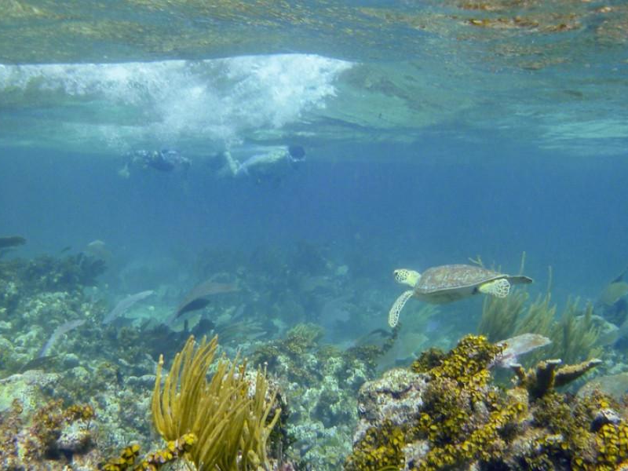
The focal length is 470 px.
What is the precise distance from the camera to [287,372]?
8.81m

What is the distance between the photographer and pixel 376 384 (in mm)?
3901

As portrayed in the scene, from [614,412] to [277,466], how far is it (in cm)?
231

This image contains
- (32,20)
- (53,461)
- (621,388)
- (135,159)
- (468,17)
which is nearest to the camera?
(53,461)

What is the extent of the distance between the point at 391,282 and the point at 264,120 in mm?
13132

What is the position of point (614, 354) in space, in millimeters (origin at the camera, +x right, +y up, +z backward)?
(8156, -3227, -12600)

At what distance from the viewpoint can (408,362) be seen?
13746 mm

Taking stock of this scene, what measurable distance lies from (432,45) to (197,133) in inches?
975

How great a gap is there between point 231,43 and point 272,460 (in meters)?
13.9

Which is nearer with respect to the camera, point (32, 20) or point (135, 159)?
point (32, 20)

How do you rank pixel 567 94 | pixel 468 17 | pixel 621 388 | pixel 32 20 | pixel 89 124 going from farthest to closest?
1. pixel 89 124
2. pixel 567 94
3. pixel 32 20
4. pixel 468 17
5. pixel 621 388

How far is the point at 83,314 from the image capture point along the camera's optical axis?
14.8 m

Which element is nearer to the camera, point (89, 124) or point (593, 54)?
point (593, 54)

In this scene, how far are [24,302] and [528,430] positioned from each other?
50.5 ft

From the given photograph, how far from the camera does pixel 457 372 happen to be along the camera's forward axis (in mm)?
3588

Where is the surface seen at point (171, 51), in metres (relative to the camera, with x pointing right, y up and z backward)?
(-4.61, 5.98, -15.58)

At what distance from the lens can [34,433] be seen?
130 inches

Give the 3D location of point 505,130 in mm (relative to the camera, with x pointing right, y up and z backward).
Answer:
(12296, 6680, -29895)

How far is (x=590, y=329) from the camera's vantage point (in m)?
10.2

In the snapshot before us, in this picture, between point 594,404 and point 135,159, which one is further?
point 135,159

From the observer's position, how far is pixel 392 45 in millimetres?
13841

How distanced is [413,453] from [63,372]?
23.7ft

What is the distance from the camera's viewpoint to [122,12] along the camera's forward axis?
12.2m
